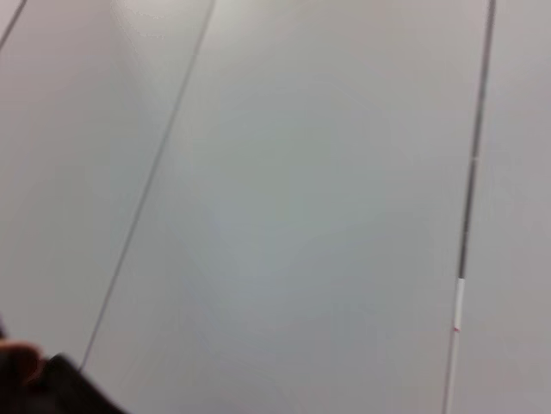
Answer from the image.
Prompt: What is the distance between the camera and the surface at (367, 61), in cm?
Response: 67.9

Prompt: What is the distance between the camera and the surface at (383, 115), in cm?
Response: 64.0

Prompt: How far is the surface at (262, 90) from where the picture was taken, in cm?
Response: 70.0

Prompt: the depth at the surface at (188, 276), in cm?
Response: 60.8

Prompt: Could you estimate how far the surface at (304, 179) is from the camera, in cm?
Response: 62.8

